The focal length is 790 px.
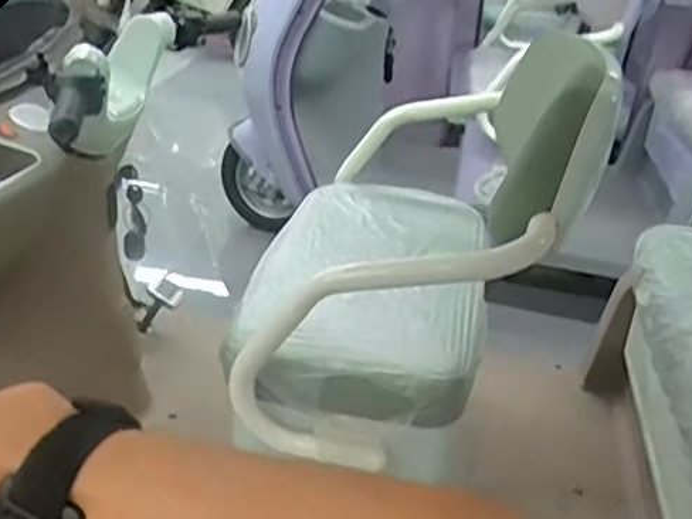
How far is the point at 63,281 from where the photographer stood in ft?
4.21

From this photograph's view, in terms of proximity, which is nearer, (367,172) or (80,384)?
(80,384)

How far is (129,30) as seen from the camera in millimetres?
1261

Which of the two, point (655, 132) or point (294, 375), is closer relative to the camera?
point (294, 375)

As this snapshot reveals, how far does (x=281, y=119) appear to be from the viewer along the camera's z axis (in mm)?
2157

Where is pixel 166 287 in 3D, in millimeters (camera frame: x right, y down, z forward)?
(-379, 59, 1694)

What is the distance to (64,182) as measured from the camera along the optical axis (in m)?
1.22

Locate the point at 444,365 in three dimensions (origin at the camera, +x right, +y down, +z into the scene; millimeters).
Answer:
(130, 140, 1041)

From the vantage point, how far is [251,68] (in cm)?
214.6

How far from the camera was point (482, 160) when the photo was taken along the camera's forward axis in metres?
2.03

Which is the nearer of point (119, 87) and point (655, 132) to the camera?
point (119, 87)

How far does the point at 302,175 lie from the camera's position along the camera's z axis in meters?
2.22

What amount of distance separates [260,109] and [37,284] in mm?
1083

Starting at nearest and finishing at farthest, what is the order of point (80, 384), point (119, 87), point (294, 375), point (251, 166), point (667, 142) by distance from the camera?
point (294, 375) → point (119, 87) → point (80, 384) → point (667, 142) → point (251, 166)

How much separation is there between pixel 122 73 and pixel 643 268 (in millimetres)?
898

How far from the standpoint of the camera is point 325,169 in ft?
7.23

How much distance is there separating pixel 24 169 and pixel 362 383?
0.61m

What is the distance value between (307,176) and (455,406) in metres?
1.32

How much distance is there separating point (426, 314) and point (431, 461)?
0.638 feet

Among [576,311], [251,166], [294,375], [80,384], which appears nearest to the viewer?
[294,375]

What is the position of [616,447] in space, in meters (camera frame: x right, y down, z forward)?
(0.563, 0.391, 1.626)

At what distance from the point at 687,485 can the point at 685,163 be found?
113.3 cm

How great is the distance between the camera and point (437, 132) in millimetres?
2335
